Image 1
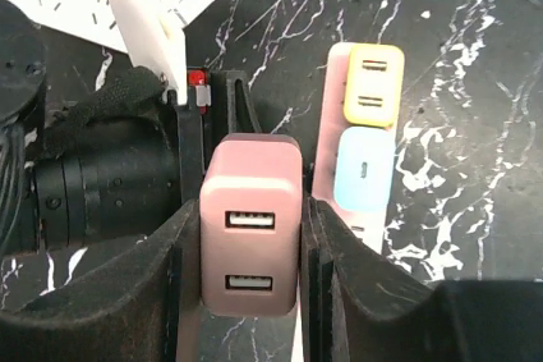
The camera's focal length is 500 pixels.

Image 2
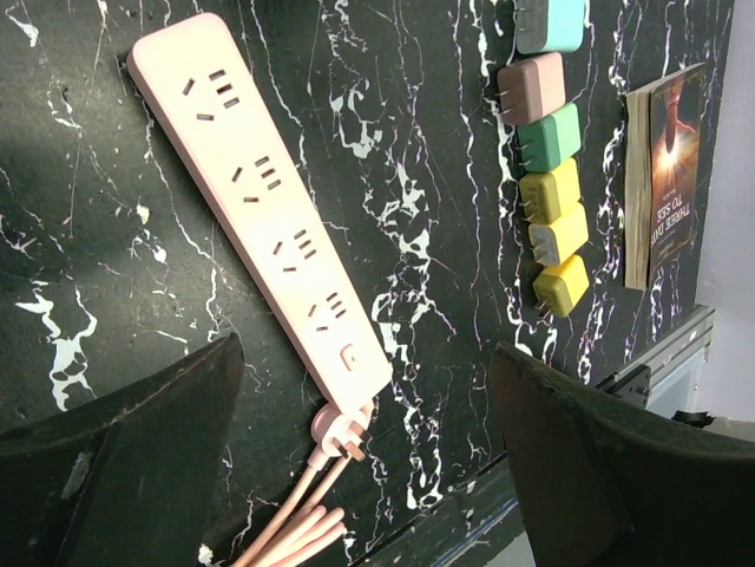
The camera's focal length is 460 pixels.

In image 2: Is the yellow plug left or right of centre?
right
